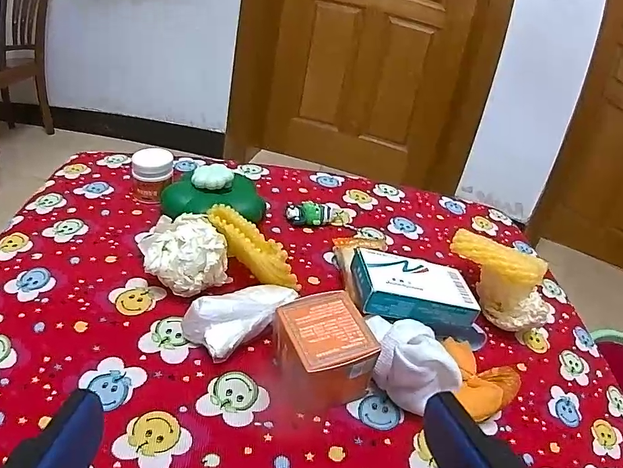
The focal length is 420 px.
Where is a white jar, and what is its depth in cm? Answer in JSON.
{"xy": [152, 173], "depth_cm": 36.5}
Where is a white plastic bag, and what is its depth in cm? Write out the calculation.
Pixel: (235, 315)
Opposite edges: (191, 343), (271, 285)
Size in the image = √((271 - 191)² + (343 - 285)²) = 99 px
Real size ≈ 6.4 cm
Distance = focal length · real size / size in the image = 420 · 6.4 / 99 = 27.2 cm
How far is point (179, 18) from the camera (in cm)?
141.9
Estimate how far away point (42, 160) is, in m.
1.613
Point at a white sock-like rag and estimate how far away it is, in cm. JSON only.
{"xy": [413, 362], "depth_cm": 20.4}
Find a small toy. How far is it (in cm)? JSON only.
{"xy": [309, 215], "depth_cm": 37.9}
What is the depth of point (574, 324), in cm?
31.9
